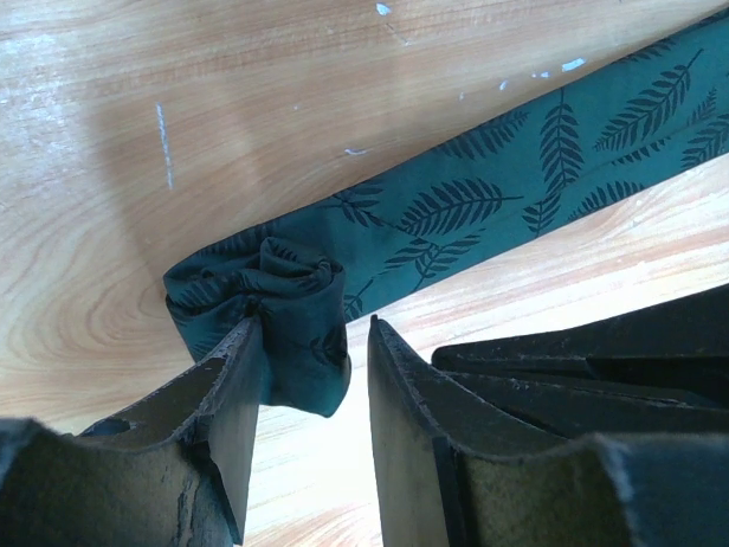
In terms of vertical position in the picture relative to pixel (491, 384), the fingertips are further up.
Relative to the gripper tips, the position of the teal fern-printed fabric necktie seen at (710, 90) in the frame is higher.
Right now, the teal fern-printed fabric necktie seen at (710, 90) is 6.4 inches from the gripper tips.
